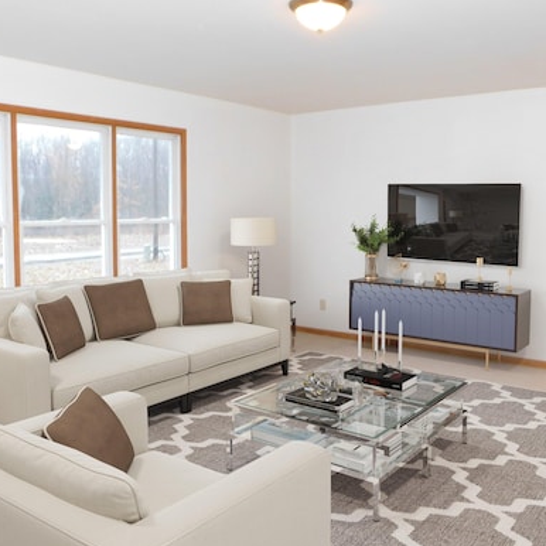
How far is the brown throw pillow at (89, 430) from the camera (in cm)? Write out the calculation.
Edge pixels: (47, 424), (133, 462)
True size ≈ 33.1 cm
Size in the image = √((133 - 47)² + (462 - 424)²) = 94 px
Focal length ≈ 620 px
Distance from the camera = focal length × true size / size in the image = 620 × 33.1 / 94 = 218.3 cm
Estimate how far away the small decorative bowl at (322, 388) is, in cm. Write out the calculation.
Edge pixels: (303, 387), (337, 387)
True size ≈ 19.1 cm
Size in the image = 337 - 303 = 34 px
Distance from the camera = focal length × true size / size in the image = 620 × 19.1 / 34 = 348.3 cm
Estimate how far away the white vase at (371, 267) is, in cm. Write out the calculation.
Edge pixels: (371, 253), (371, 280)
True size ≈ 27.5 cm
Size in the image = 280 - 253 = 27 px
Distance from the camera = focal length × true size / size in the image = 620 × 27.5 / 27 = 631.5 cm
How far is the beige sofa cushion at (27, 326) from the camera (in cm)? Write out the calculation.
Edge pixels: (20, 302), (35, 347)
True size ≈ 28.7 cm
Size in the image = √((35 - 20)² + (347 - 302)²) = 47 px
Distance from the camera = focal length × true size / size in the image = 620 × 28.7 / 47 = 378.6 cm
